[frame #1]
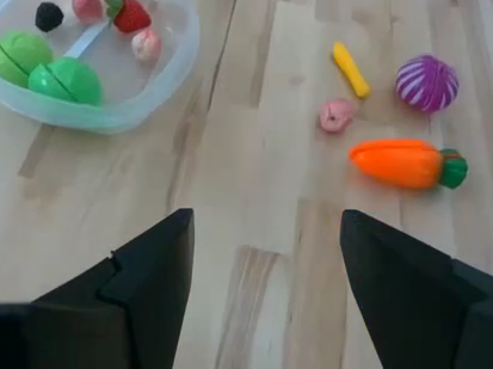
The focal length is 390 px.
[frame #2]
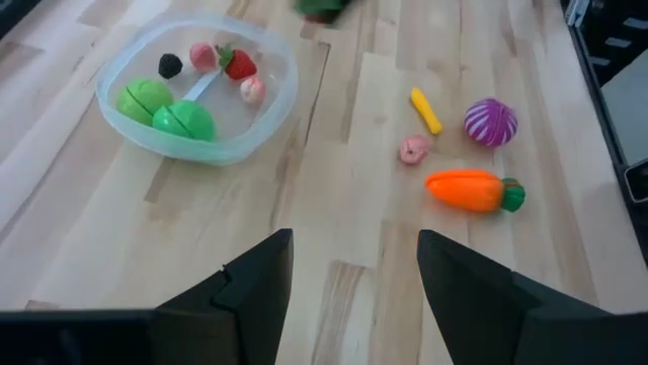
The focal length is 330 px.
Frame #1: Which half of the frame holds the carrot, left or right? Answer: Right.
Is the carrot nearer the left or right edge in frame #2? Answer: Right.
